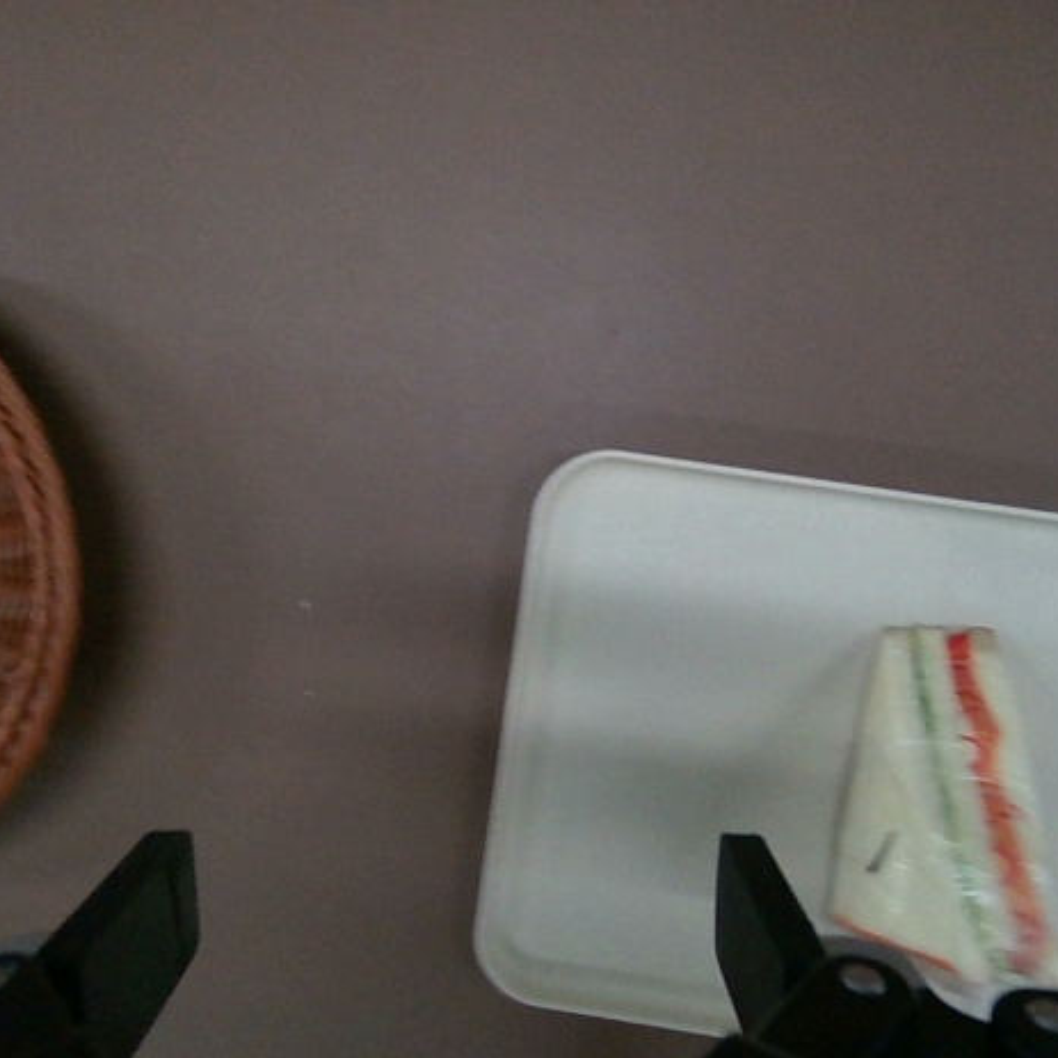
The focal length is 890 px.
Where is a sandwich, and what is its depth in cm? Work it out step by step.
Location: (947, 800)
Edge pixels: (887, 632), (959, 988)
Apparent size = √((959 − 887)² + (988 − 632)²) = 363 px
Physical size ≈ 14.3 cm
Distance = focal length × physical size ÷ apparent size = 890 × 14.3 ÷ 363 = 35.1 cm
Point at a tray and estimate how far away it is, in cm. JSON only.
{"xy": [682, 732], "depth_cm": 40.8}
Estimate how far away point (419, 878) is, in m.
0.429
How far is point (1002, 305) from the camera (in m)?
0.377
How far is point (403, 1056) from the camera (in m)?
0.441
